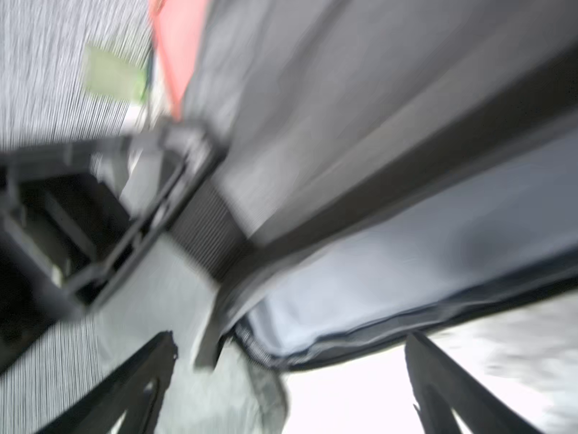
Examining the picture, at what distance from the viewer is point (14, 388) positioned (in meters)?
0.647

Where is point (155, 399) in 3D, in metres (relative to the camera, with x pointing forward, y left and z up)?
(0.086, 0.046, -0.059)

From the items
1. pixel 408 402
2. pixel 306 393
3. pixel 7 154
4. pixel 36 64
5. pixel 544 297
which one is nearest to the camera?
pixel 7 154

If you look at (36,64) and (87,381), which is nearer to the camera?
(36,64)

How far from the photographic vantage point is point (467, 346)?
135mm

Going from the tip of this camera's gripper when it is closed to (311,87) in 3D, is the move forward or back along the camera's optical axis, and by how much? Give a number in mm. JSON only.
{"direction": "forward", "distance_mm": 44}

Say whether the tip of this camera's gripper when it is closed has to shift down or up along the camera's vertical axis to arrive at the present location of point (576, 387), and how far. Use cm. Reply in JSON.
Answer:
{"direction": "down", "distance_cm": 2.3}

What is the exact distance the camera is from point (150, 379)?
0.083m

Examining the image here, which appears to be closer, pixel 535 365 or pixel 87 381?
pixel 535 365

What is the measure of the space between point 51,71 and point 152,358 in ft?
2.028

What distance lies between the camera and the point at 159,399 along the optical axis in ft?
0.290

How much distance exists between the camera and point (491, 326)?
129 mm

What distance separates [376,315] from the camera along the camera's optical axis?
0.492 feet

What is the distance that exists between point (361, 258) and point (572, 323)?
96 mm

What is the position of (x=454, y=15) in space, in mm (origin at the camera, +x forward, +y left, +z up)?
(106, -74, 84)

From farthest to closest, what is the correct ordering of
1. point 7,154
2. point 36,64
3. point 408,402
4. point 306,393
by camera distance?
point 36,64 → point 306,393 → point 408,402 → point 7,154

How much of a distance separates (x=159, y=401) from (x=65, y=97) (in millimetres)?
649

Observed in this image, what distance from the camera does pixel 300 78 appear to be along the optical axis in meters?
0.144

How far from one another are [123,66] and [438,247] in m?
0.574

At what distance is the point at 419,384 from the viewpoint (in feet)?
0.285

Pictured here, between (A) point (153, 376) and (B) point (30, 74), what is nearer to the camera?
(A) point (153, 376)

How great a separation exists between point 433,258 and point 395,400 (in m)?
0.101

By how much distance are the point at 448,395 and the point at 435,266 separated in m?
0.066

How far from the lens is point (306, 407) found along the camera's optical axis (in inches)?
8.38

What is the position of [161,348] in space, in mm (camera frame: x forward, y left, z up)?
(89, 46, -44)

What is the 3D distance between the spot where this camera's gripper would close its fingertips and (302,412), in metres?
0.164

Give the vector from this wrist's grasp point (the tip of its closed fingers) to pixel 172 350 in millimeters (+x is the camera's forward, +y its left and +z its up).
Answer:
(3, 49, 0)
